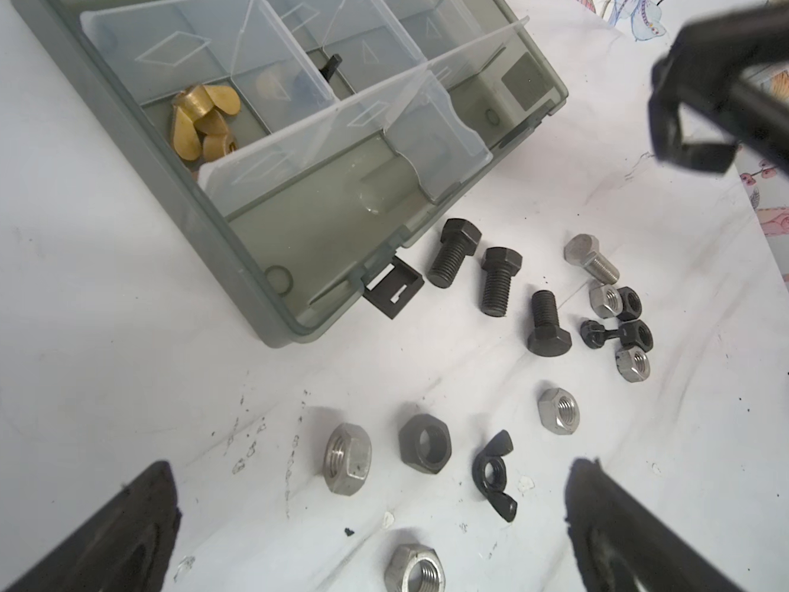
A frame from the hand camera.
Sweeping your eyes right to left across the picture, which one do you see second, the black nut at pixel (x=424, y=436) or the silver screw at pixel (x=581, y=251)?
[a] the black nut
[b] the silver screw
[a]
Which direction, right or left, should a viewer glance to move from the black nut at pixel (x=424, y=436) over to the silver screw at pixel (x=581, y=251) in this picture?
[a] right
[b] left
[a]
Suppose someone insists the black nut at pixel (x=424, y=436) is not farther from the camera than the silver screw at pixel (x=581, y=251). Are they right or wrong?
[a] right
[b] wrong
[a]
